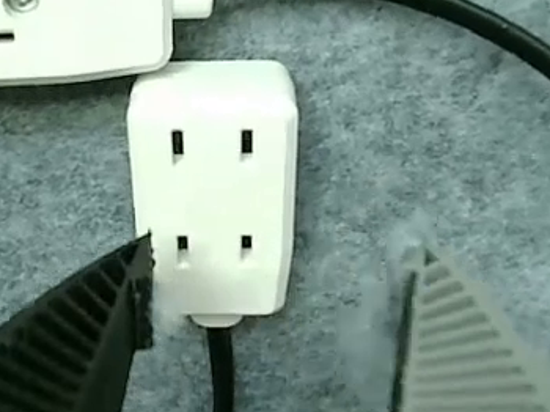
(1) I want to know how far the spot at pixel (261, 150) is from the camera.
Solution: 0.126 m
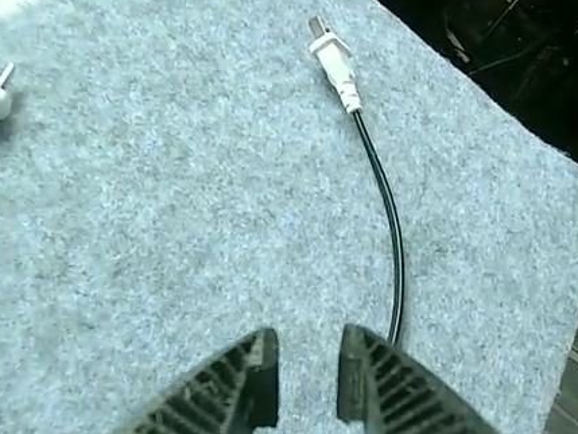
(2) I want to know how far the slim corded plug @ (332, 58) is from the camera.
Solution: 0.296 m
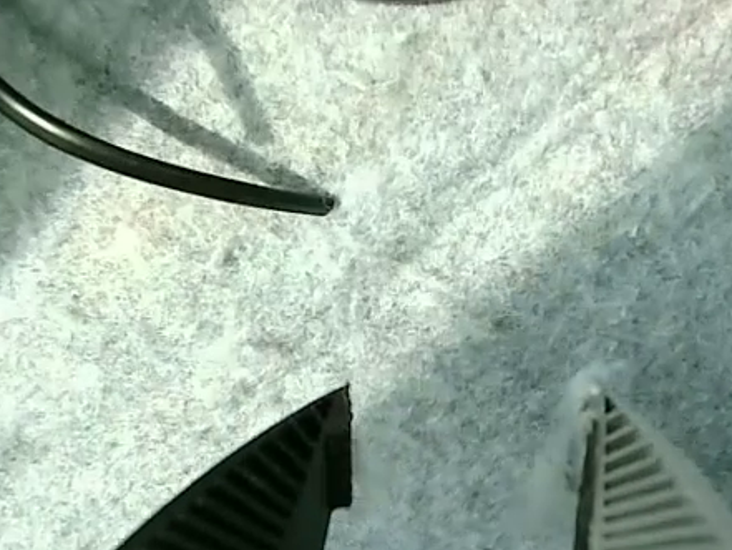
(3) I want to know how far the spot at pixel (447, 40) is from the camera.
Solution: 0.152 m
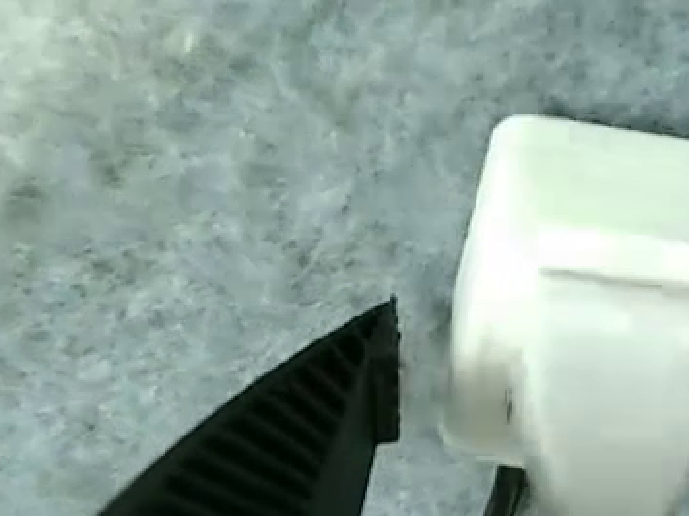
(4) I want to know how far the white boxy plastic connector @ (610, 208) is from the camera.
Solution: 0.094 m
